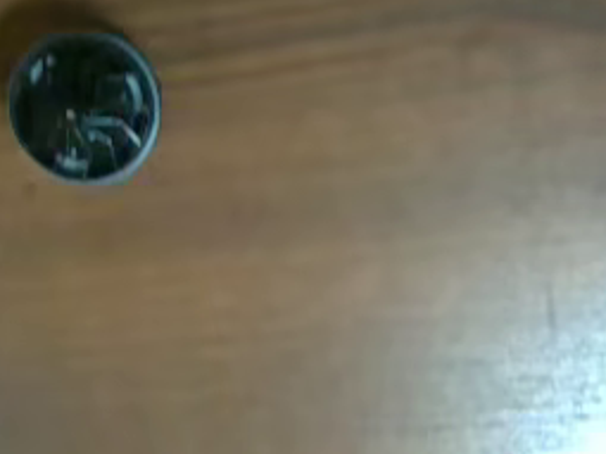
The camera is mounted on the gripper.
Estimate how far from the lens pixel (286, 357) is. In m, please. Approximately 0.305 metres.
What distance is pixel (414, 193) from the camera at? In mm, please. That's 291 millimetres.
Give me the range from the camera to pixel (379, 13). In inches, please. About 10.8 inches.
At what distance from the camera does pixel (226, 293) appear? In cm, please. 29.6 centimetres from the camera.
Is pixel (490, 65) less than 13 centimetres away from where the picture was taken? no
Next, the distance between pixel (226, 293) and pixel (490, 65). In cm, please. My estimate is 12.6 centimetres.
